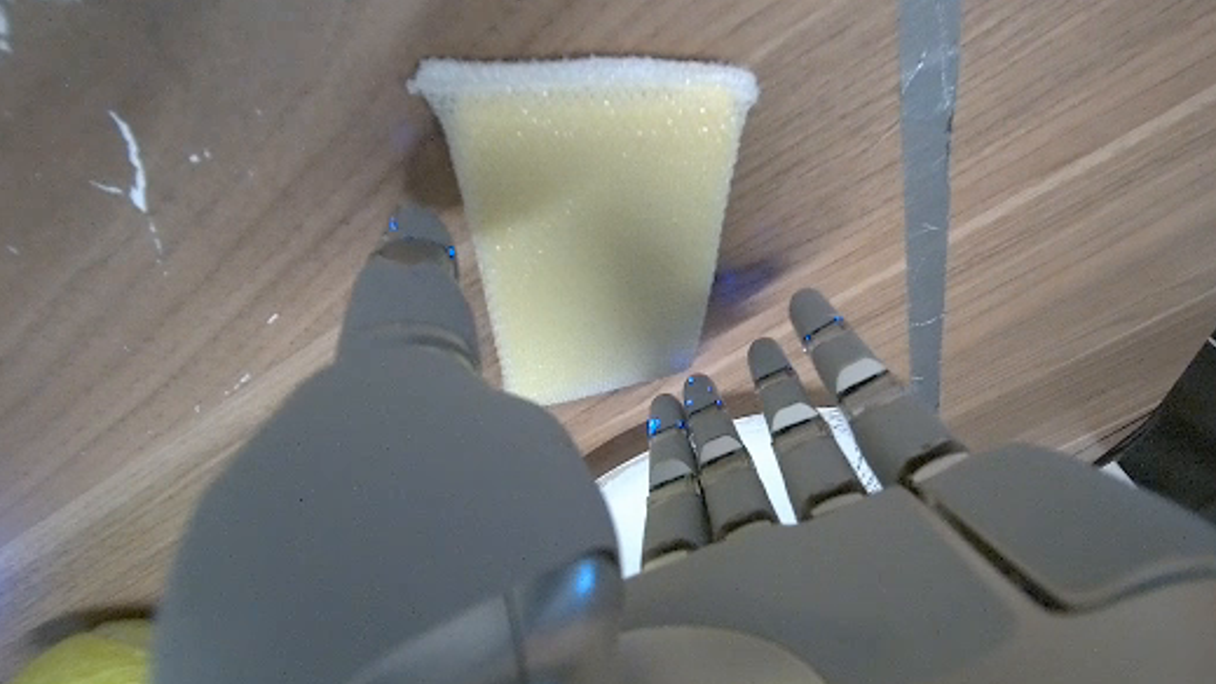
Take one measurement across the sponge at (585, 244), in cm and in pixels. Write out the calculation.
Physical size ≈ 10.7 cm
Opposite edges: (582, 59), (588, 397)
Size in the image = √((588 - 582)² + (397 - 59)²) = 338 px
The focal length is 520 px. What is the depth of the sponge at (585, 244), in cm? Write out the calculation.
Distance = focal length · physical size / size in the image = 520 · 10.7 / 338 = 16.5 cm
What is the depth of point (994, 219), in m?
0.23
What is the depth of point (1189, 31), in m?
0.18
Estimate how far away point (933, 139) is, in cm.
18.4
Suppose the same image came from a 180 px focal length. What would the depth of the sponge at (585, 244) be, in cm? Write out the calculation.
Distance = focal length · physical size / size in the image = 180 · 10.7 / 338 = 5.7 cm
